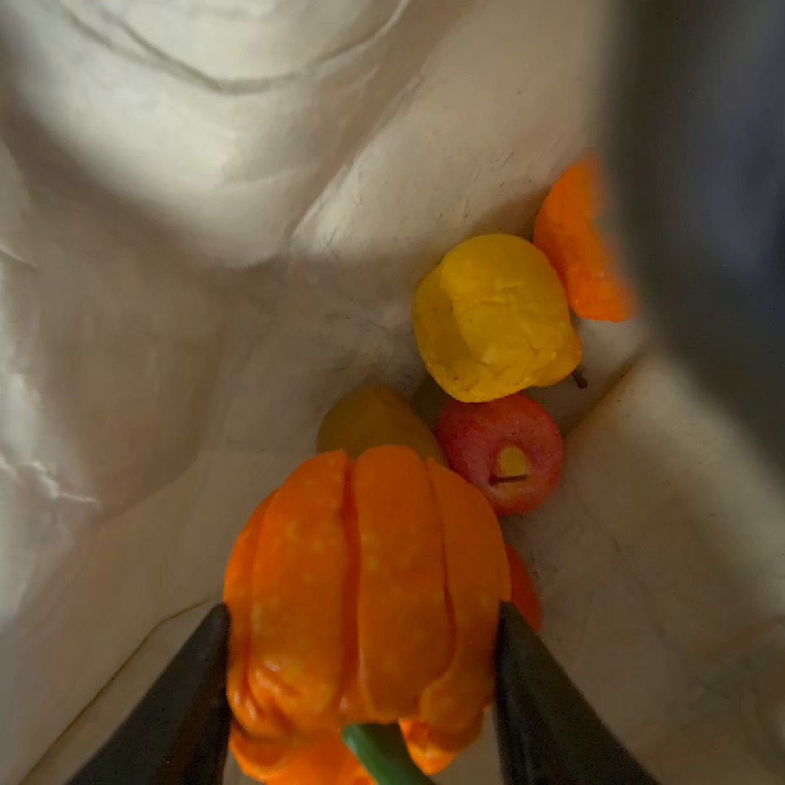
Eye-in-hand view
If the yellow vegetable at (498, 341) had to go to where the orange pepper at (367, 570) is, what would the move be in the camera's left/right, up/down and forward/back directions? 55 mm to the left, 47 mm down, 98 mm back
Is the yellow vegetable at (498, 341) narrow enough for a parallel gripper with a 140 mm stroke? yes
